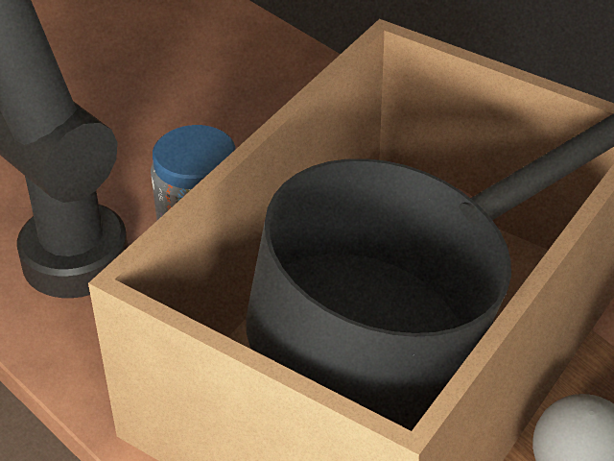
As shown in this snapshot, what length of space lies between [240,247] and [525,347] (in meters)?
0.250

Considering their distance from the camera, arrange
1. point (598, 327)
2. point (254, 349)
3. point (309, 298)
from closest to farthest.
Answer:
point (309, 298) → point (254, 349) → point (598, 327)

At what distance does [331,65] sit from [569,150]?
21.7 centimetres

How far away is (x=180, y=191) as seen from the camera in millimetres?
1000

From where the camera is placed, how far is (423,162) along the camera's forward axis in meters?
1.138

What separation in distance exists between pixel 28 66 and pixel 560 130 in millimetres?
426

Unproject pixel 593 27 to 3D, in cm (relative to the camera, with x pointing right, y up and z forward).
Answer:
(29.7, 21.0, 130.0)

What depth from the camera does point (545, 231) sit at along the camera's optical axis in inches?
43.36

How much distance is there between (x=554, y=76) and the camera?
137.7 centimetres

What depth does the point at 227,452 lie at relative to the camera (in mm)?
884

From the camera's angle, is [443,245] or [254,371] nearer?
[254,371]

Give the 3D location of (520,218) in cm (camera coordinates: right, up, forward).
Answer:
(18.9, 1.1, 110.9)

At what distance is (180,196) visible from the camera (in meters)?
1.000

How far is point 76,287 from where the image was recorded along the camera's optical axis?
1.066 meters

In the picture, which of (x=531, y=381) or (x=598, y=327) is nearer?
(x=531, y=381)

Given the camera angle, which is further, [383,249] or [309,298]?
[383,249]

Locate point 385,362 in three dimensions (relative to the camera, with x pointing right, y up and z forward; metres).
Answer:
(0.050, -0.084, 0.799)

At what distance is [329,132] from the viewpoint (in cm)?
105.5

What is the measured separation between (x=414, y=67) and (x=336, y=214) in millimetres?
206

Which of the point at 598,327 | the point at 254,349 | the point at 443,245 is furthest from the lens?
the point at 598,327

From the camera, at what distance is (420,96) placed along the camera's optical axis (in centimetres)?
109.1

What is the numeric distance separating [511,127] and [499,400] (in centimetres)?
27.8

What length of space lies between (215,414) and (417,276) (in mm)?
197
